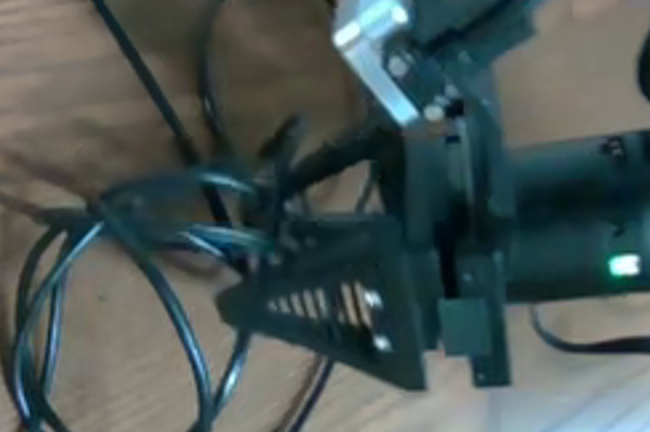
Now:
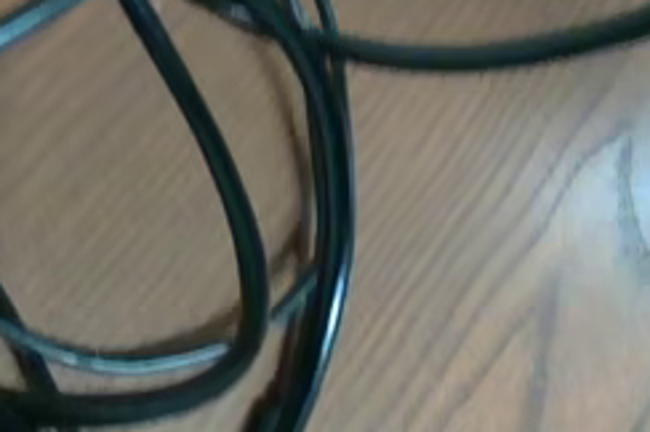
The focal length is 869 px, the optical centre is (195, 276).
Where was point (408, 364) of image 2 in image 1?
[315, 431]
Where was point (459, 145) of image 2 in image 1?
hidden
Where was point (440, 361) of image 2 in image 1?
out of view
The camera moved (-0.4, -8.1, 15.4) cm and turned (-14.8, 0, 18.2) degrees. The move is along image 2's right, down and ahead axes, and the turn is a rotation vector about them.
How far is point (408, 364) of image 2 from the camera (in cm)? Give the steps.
Match in image 1: (315, 431)
Lens distortion: small
With the camera's turn undone = (315, 431) rotated by (14.8, 0, -18.2) degrees = (321, 164)
Parallax in y = 164 - 364 = -200 px
Pixels from centre = 164 - 276 = -112 px
Depth = (focal length * move down - pixels from centre * move ahead) / parallax = (869 * (-8.1) - (-112) * 15.4) / (-200) = (-7038.9 - (-1724.8)) / (-200) = -5314.1 / (-200) = 26.6 cm
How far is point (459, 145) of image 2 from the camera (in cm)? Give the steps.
Match in image 1: hidden, so can't triangulate
Depth ~ 29.9 cm
